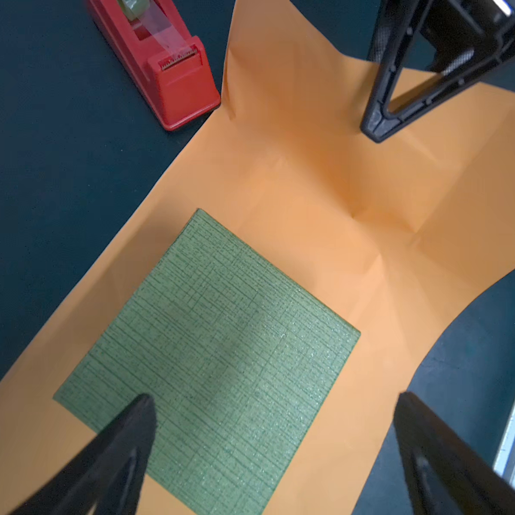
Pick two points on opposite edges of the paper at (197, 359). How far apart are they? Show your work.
Physical size ≈ 12.7 cm
Endpoints: (125, 304), (301, 440)
Size in the image = sqrt((301 - 125)^2 + (440 - 304)^2) = 222 px
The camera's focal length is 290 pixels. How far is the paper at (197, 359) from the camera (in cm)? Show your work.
Distance from the camera = focal length * physical size / size in the image = 290 * 12.7 / 222 = 16.6 cm
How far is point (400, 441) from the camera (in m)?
0.094
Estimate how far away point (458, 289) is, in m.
0.271
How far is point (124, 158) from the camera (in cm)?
26.2
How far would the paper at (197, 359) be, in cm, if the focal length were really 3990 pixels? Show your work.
Distance from the camera = focal length * physical size / size in the image = 3990 * 12.7 / 222 = 228.3 cm
